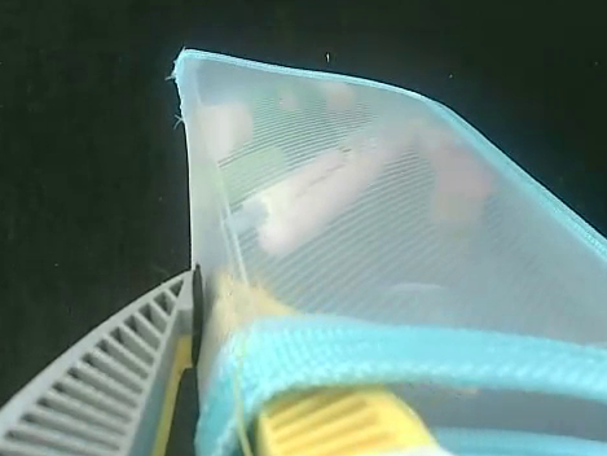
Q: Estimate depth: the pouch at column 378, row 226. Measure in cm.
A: 21.6 cm.
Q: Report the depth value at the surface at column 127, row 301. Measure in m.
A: 0.265 m.
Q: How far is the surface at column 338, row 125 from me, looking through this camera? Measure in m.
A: 0.250 m.
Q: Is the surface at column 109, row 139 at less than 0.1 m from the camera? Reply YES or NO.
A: NO.
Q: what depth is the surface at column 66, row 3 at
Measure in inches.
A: 11.4 in.
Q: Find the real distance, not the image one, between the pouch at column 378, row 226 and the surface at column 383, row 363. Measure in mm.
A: 123 mm.
